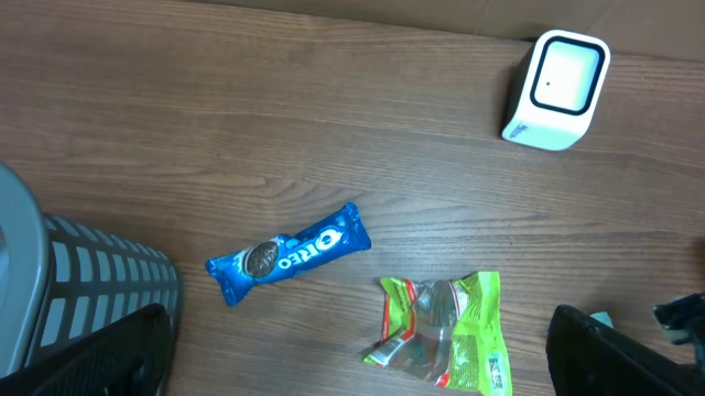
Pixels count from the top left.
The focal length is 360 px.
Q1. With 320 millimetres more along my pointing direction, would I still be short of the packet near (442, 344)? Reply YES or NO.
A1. NO

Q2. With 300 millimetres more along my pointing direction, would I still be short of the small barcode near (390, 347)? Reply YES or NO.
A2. NO

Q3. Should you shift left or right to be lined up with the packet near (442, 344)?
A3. right

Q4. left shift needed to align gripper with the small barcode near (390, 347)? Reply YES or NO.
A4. NO

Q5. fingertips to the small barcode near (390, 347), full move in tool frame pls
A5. right 40 millimetres, then down 254 millimetres, then forward 216 millimetres

